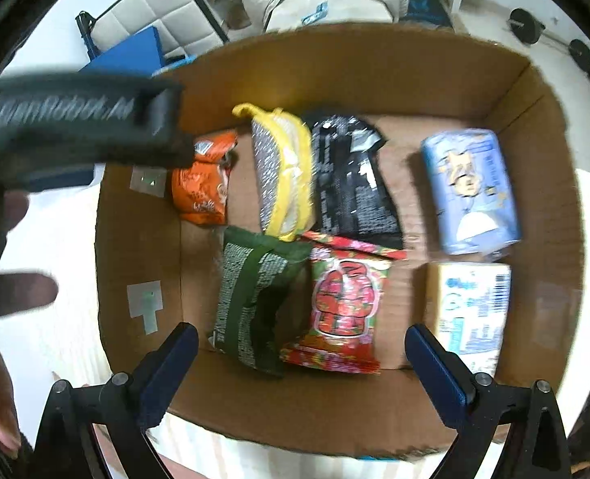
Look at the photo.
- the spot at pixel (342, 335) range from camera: 17.1 cm
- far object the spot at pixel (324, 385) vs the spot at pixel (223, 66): the spot at pixel (324, 385)
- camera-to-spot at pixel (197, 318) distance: 23.0 cm
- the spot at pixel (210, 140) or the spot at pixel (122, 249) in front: the spot at pixel (122, 249)
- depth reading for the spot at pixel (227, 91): 16.9 cm
